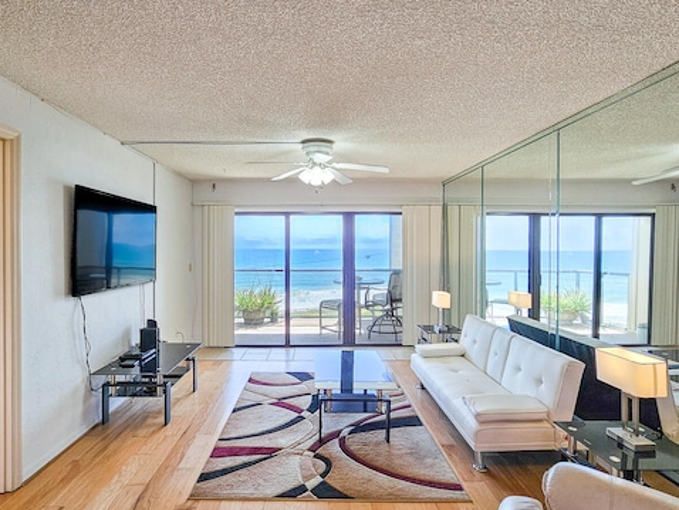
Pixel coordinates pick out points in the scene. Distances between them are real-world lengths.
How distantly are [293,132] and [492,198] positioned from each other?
246 centimetres

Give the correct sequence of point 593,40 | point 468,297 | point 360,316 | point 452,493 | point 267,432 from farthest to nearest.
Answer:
point 360,316, point 468,297, point 267,432, point 452,493, point 593,40

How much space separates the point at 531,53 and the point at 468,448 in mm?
2566

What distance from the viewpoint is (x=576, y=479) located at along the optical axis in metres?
1.62

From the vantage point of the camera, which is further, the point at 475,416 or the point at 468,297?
the point at 468,297

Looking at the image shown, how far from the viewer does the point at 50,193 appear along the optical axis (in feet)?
9.86

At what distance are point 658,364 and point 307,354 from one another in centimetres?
441

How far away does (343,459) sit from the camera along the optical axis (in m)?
3.03

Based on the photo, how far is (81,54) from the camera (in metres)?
2.21

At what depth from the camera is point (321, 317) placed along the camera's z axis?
676 centimetres

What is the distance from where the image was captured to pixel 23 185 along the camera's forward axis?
2.72m

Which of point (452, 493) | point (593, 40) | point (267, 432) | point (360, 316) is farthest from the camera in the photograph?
point (360, 316)

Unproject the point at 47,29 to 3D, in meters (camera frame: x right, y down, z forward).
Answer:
(-1.25, -0.96, 1.95)

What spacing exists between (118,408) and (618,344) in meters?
3.99

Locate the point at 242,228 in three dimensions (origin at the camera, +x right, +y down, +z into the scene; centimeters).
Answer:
(-143, -39, 664)

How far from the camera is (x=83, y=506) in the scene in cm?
240

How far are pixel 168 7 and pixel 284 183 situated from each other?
182 inches

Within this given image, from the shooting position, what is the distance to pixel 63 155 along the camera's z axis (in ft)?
10.4

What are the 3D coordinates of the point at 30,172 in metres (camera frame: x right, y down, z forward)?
(-1.93, -0.51, 2.80)

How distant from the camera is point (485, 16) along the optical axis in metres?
1.90

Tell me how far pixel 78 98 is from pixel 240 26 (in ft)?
5.08

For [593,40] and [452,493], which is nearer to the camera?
[593,40]
